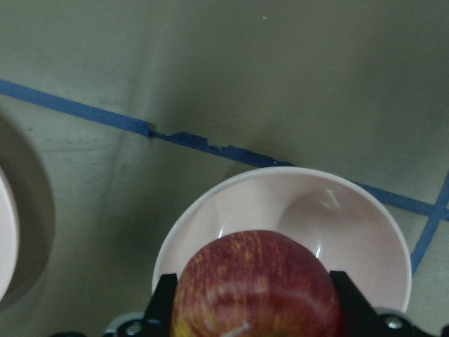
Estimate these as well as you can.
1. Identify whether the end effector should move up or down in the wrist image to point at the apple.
up
